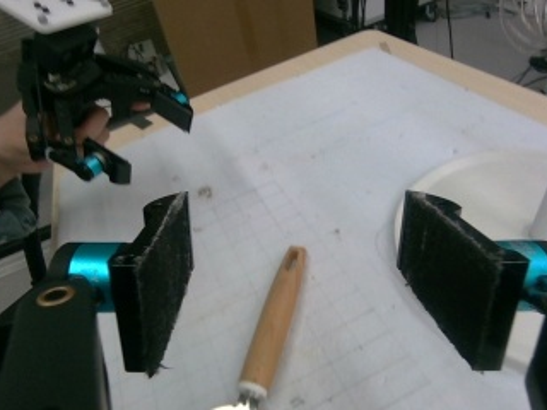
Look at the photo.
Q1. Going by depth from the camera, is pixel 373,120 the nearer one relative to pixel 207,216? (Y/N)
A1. N

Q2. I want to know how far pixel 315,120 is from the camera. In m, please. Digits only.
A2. 0.469

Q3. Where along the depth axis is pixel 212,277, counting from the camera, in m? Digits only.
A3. 0.323

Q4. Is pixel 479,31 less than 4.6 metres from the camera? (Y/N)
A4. Y

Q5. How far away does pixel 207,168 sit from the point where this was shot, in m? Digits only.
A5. 0.441

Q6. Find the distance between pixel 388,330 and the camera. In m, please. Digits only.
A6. 0.261

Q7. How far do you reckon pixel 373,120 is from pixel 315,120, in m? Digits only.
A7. 0.071

